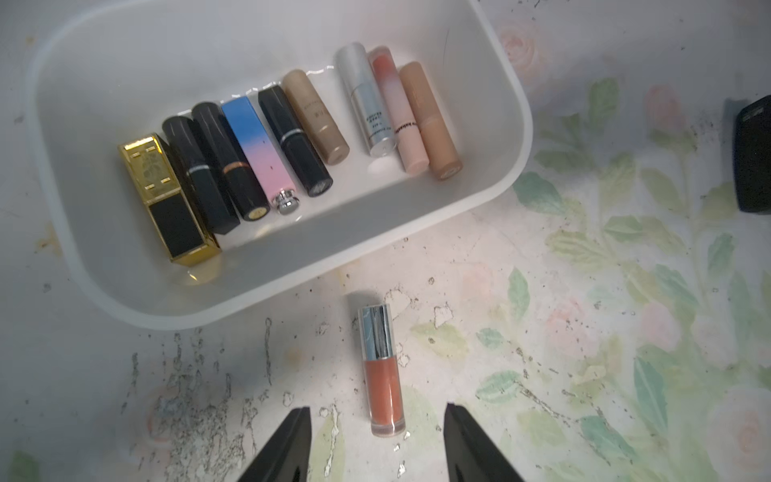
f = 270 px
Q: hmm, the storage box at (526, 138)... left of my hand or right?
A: Right.
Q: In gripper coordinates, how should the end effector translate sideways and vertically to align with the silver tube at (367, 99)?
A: Left by 0.7cm and up by 9.6cm.
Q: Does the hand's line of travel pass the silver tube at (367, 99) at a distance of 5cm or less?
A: No.
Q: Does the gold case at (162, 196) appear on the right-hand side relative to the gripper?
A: No.
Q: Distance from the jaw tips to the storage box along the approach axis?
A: Roughly 10.7cm.
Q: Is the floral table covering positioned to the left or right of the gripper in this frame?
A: Right.
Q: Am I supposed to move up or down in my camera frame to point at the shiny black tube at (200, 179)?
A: Up.
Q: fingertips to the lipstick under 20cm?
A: Yes.
